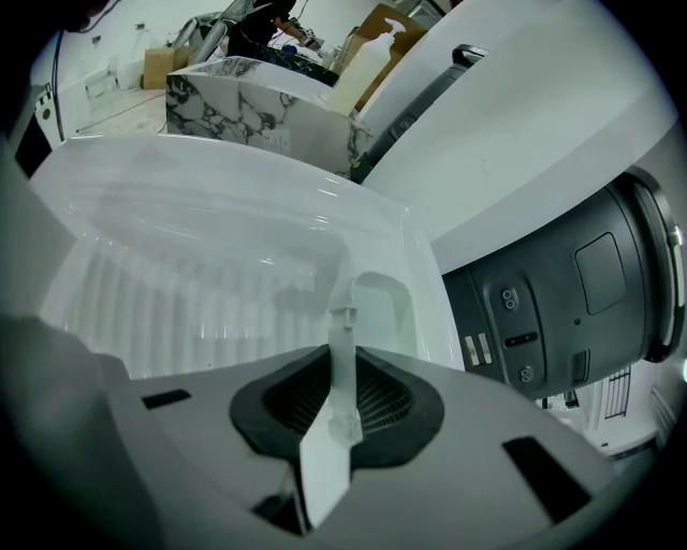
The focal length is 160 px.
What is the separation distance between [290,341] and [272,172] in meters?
0.16

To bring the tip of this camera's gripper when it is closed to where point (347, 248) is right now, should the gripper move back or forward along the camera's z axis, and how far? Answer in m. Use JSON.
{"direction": "forward", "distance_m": 0.049}

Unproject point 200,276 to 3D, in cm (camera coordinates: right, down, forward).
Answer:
(-11.9, 0.6, 10.8)

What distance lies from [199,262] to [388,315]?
173mm

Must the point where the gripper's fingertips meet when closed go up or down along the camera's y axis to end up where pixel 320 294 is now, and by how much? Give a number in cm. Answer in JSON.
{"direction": "up", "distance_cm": 2.5}

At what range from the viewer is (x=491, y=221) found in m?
0.16

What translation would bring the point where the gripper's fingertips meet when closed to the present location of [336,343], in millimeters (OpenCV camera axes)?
(2, -1, 0)

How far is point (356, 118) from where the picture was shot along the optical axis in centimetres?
31.6

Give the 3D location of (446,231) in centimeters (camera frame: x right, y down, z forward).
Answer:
(13.1, -4.8, 18.4)

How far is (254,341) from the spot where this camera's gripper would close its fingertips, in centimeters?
7.3

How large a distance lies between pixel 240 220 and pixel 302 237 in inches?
2.14

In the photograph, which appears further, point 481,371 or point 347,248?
point 481,371

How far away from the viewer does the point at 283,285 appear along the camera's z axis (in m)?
0.15

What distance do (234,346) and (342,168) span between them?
45.2cm

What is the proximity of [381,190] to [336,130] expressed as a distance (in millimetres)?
182

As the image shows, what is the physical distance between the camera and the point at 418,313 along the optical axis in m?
0.15

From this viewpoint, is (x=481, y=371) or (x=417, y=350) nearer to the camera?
(x=417, y=350)

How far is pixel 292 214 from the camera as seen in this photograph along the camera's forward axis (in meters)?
0.14

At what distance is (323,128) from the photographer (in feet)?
0.94

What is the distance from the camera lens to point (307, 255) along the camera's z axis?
154 millimetres

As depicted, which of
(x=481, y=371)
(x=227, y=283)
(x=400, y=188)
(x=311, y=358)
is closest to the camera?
(x=311, y=358)

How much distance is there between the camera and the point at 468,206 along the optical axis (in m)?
0.16

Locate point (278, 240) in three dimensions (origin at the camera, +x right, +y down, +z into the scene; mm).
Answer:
(-59, -26, 139)

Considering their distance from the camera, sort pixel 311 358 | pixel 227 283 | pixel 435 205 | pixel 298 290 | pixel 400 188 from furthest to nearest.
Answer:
pixel 400 188 > pixel 435 205 > pixel 298 290 > pixel 227 283 > pixel 311 358

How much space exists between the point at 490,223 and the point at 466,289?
0.28 m

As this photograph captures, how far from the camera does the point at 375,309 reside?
5.47 inches

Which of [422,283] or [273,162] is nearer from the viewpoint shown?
[273,162]
